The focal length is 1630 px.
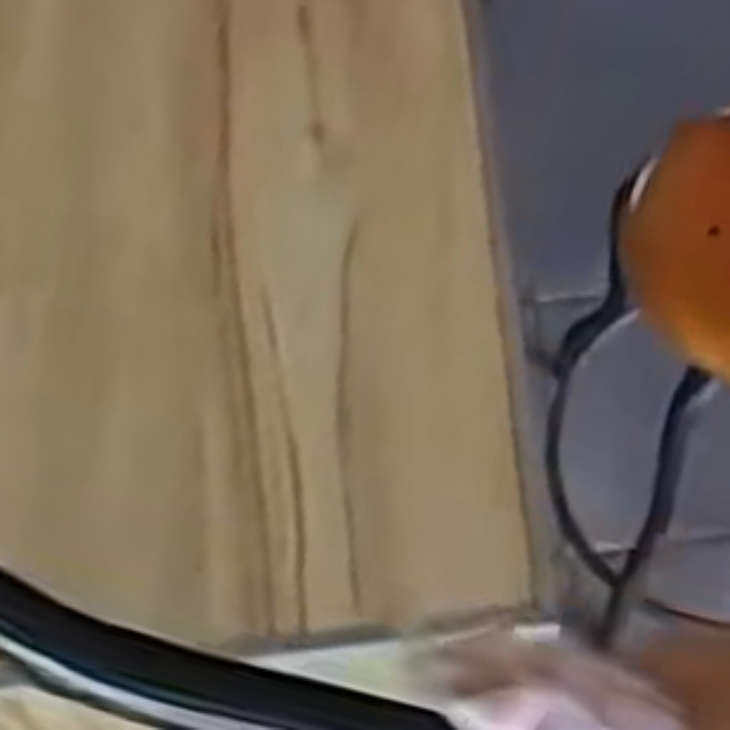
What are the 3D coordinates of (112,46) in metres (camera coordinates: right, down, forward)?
(-0.152, -0.193, 0.991)

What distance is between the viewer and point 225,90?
0.965 meters

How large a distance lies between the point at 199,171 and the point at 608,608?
700 mm

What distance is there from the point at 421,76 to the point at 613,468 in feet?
2.185

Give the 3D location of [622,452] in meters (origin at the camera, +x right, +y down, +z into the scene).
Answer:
(0.241, 0.082, 1.508)

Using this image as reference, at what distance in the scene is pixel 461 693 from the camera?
414mm

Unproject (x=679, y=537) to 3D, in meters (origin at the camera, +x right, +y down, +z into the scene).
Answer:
(0.299, 0.164, 1.531)

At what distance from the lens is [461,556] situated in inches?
32.18

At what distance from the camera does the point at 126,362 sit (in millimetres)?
869

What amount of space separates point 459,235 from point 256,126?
5.64 inches

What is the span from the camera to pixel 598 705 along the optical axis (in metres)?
0.430

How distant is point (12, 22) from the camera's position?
1.015m

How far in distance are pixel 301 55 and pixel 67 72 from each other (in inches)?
5.61

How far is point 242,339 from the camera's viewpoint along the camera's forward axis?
87.8cm

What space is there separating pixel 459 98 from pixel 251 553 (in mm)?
290

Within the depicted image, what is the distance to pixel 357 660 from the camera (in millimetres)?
809

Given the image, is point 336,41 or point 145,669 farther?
point 336,41

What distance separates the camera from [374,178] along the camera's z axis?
90.9cm

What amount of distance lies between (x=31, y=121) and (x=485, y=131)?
0.269 m
